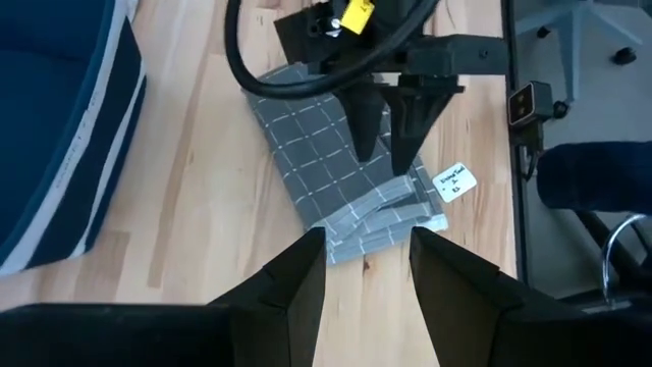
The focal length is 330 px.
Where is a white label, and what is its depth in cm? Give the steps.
Location: (453, 181)
Opposite edges: (446, 169), (461, 193)
Apparent size = √((461 - 446)² + (193 - 169)²) = 28 px
Actual size ≈ 3.5 cm
Depth = focal length × actual size / apparent size = 330 × 3.5 / 28 = 41.2 cm
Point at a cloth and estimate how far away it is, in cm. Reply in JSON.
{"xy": [351, 199], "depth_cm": 35.1}
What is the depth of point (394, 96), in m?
0.226
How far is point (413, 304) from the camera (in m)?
0.370
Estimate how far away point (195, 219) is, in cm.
36.8
